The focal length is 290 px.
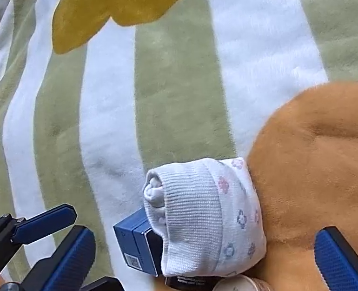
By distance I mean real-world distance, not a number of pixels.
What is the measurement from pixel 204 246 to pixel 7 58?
1.133 feet

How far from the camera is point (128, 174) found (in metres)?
0.21

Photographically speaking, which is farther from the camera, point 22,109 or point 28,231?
point 22,109

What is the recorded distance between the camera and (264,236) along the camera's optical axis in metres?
0.14

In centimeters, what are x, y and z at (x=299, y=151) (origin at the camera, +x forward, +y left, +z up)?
(14.9, -6.6, -0.3)

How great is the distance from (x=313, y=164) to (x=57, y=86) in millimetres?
232

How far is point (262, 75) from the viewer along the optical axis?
0.16 metres

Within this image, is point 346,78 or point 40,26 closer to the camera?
point 346,78

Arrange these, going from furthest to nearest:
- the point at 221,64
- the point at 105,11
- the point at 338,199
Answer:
the point at 105,11 → the point at 221,64 → the point at 338,199

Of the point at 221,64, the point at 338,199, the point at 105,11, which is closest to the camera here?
the point at 338,199

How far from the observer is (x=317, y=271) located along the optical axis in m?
0.14

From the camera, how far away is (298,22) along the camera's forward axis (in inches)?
6.11

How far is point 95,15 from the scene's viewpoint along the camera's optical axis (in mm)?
251

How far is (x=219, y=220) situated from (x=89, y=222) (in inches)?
5.42

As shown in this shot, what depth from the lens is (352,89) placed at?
0.444ft

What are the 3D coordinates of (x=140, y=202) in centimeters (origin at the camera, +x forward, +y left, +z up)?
(20.2, 2.8, -4.1)

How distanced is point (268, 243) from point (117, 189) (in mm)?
116

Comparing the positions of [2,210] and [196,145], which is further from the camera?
[2,210]

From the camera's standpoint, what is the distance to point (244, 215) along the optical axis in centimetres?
13.5

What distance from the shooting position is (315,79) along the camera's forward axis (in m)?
0.15

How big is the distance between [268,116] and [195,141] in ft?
0.16

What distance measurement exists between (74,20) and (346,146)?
0.27 meters

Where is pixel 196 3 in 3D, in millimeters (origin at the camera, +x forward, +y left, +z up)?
(196, -11, 107)
